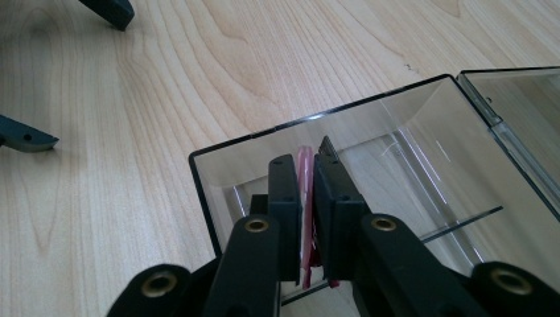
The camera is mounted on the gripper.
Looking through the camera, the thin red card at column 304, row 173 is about 10 cm away.
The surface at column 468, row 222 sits 14 cm from the camera.
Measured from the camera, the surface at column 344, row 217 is 7 cm away.
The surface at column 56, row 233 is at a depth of 14 cm.
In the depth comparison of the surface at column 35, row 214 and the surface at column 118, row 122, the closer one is the surface at column 35, row 214.
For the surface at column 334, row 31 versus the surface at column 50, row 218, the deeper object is the surface at column 334, row 31.
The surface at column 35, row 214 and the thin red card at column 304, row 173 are 14 cm apart.
